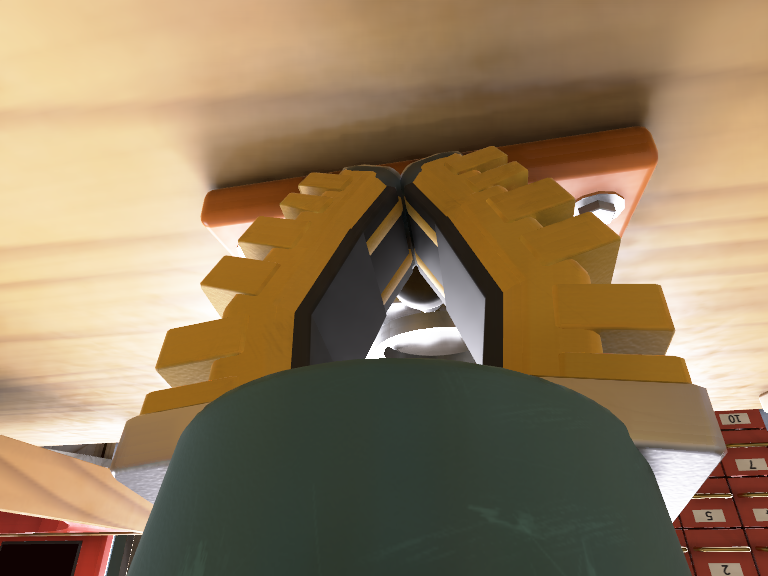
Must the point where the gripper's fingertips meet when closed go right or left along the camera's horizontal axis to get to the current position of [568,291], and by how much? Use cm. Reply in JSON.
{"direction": "right", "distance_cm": 2.3}

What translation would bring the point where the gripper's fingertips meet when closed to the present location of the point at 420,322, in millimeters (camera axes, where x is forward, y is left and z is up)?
(58, -8, -28)

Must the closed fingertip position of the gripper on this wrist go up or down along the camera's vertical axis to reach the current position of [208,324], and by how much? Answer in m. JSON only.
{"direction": "down", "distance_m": 0.021}

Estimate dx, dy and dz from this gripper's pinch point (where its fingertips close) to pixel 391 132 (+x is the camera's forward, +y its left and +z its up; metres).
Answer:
(0.015, 0.004, 0.031)

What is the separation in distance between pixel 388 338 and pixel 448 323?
26mm

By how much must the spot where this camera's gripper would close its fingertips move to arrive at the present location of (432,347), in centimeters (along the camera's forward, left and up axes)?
(9.5, -1.6, -4.2)

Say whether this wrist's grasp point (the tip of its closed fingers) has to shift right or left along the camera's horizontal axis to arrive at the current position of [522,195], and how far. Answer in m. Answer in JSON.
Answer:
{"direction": "right", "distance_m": 0.021}

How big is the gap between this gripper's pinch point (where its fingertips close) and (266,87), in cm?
5.3

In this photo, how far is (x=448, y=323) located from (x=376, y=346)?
0.115ft

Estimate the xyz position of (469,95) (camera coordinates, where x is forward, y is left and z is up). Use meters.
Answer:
(0.121, -0.023, 0.052)

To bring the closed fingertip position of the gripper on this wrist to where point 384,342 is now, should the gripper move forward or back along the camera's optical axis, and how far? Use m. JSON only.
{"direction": "forward", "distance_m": 0.069}

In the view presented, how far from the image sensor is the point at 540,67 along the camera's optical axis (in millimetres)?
114

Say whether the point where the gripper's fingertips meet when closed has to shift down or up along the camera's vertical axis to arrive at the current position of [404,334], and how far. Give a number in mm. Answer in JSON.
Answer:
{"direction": "down", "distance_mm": 33}

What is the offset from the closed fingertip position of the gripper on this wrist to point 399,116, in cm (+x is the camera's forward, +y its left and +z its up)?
(1.0, 0.2, 3.4)

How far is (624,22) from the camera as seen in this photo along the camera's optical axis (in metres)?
0.10

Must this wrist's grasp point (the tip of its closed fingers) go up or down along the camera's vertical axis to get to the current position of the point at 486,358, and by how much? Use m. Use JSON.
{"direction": "down", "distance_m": 0.025}

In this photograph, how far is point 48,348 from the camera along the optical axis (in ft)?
0.93

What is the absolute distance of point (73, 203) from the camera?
0.520ft

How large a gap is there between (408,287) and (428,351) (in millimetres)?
80

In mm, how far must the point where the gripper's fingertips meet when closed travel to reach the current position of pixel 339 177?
23
